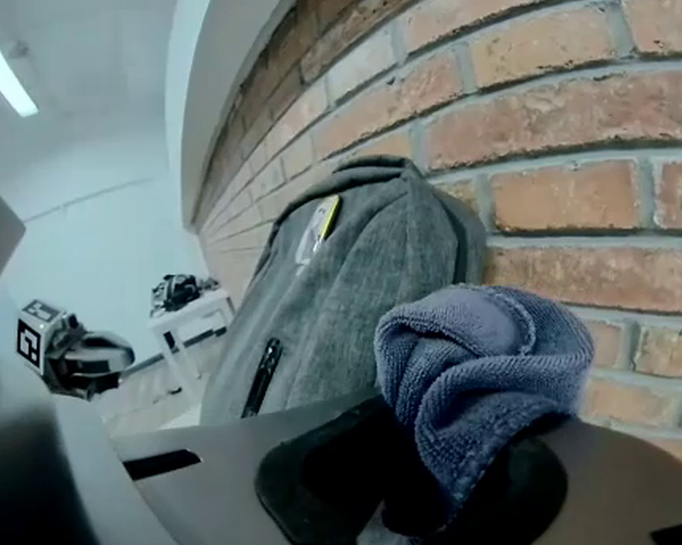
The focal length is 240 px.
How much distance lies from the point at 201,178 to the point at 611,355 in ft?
5.01

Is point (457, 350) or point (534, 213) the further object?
point (534, 213)

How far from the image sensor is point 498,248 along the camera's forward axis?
0.544 ft

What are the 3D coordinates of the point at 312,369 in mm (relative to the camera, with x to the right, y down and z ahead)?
(-16, 48, 121)

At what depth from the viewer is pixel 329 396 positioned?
11.3cm

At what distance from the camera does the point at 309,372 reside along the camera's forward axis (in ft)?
0.40

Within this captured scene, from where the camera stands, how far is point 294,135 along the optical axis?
372 millimetres

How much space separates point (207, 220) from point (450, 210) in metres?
1.78

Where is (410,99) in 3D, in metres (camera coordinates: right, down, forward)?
(0.055, -0.161, 0.188)

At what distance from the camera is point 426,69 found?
0.16 m

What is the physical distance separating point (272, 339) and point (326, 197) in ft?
0.46

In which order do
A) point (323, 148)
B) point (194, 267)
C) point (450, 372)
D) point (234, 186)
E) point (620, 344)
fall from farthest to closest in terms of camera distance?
point (194, 267)
point (234, 186)
point (323, 148)
point (620, 344)
point (450, 372)

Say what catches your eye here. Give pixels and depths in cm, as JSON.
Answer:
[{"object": "bunched blue cloth", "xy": [477, 377], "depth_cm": 6.6}]

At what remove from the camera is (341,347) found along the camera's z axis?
118 millimetres

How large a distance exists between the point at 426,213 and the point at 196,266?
345.7 centimetres

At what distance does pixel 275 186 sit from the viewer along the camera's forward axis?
0.48 meters

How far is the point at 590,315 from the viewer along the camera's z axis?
11.4 centimetres

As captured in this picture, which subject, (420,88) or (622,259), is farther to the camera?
(420,88)
